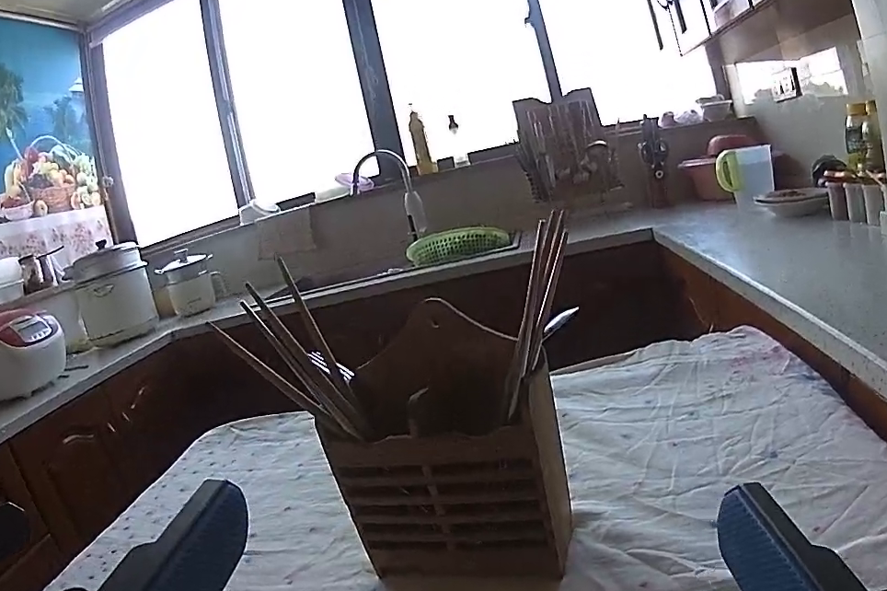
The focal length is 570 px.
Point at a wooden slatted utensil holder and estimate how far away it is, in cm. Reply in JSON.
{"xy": [438, 504], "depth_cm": 33.6}
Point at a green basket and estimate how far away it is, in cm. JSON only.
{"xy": [458, 242], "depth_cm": 144.8}
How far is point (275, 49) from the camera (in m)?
1.981
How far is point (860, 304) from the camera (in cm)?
49.3
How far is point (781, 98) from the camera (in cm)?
139.9
